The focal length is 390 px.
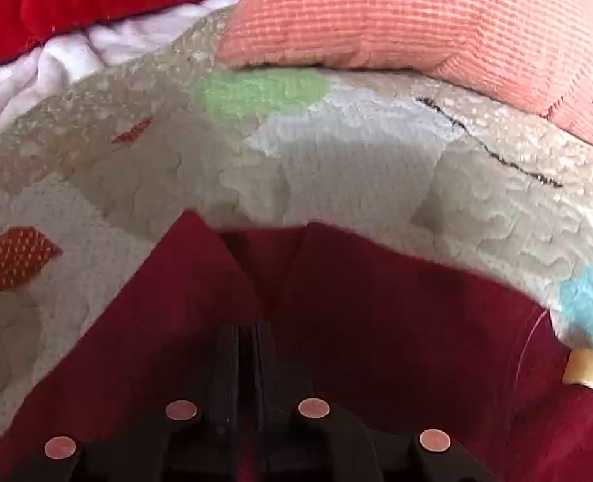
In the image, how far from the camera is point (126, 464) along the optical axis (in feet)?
0.176

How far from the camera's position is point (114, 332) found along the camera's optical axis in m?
0.120

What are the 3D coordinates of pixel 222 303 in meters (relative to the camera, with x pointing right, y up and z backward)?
(-0.025, -0.022, -0.131)

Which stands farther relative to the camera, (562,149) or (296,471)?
(562,149)

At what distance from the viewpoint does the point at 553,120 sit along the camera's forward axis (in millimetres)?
268

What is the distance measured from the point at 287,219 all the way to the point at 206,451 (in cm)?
14.0

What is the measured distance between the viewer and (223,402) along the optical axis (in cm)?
7.6

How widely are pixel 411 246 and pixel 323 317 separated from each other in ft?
0.229

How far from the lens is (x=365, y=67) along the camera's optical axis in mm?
267

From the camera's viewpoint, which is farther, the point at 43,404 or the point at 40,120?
the point at 40,120

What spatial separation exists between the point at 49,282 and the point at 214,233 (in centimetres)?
8.6

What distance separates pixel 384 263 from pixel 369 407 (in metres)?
0.061

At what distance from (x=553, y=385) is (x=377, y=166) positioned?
0.149 m

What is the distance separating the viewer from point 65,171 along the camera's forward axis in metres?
0.202

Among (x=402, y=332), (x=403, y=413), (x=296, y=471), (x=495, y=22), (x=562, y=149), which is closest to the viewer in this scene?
(x=296, y=471)

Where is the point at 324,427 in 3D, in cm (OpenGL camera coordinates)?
(0.6, -3.6, -7.0)

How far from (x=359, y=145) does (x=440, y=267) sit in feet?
0.309

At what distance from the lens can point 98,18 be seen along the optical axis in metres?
0.328

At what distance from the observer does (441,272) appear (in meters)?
0.161

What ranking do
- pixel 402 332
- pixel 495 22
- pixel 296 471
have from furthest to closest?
pixel 495 22, pixel 402 332, pixel 296 471

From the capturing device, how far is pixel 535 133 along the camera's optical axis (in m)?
0.258

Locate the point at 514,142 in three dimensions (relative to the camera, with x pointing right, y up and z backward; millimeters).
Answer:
(161, 69, -246)

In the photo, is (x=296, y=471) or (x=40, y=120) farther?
(x=40, y=120)
